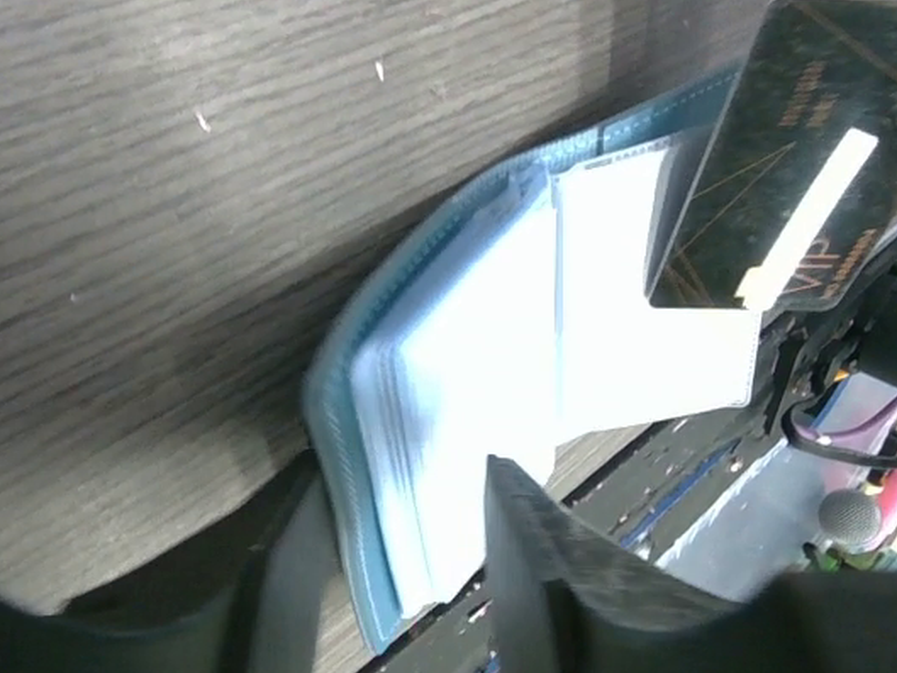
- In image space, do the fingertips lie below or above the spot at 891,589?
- The fingertips appear above the spot at 891,589 in the shot.
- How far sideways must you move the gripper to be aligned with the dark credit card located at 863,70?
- Approximately 9.4 centimetres right.
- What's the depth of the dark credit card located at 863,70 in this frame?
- Its depth is about 14.7 centimetres.
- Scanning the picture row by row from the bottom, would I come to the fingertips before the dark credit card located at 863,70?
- Yes.
